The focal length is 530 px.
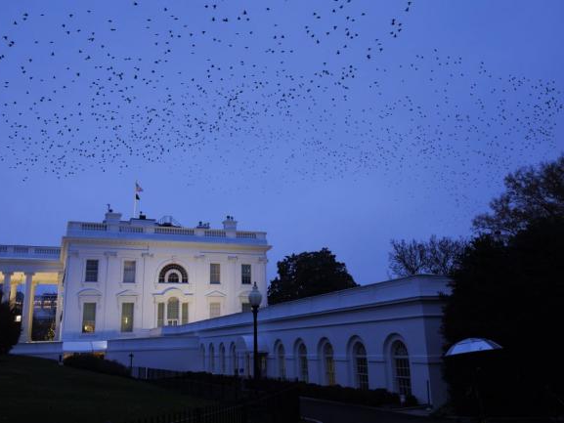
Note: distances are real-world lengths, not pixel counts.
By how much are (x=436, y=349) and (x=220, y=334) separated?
24.6m

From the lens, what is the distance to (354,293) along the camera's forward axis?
24.9 meters

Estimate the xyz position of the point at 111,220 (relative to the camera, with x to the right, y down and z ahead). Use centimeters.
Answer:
(-1850, 97, 5781)

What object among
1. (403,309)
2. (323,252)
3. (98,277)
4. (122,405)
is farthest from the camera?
(323,252)

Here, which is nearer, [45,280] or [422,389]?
[422,389]

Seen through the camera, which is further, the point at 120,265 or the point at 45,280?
the point at 45,280

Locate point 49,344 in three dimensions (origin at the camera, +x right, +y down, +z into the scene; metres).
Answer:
(-20.42, 11.68, 46.55)

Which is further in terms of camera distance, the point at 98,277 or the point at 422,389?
the point at 98,277

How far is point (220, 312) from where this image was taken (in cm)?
5857

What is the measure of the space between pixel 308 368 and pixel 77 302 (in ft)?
111

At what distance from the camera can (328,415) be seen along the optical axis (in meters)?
19.0

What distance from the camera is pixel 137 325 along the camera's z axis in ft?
181

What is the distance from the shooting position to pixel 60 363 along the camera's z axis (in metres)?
39.8

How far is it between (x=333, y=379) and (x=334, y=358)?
1347mm

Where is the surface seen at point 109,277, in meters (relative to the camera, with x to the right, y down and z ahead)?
(-18.03, 6.97, 55.69)

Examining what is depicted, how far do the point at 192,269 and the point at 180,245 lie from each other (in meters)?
2.91

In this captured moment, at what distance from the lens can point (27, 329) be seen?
198 feet

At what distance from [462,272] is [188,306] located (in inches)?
1709

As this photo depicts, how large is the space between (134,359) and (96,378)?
61.5 ft

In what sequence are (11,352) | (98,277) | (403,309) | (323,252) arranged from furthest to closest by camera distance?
(323,252)
(98,277)
(11,352)
(403,309)

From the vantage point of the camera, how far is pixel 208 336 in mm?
44576

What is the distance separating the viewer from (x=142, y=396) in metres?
21.7

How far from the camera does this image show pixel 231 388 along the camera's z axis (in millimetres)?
22353
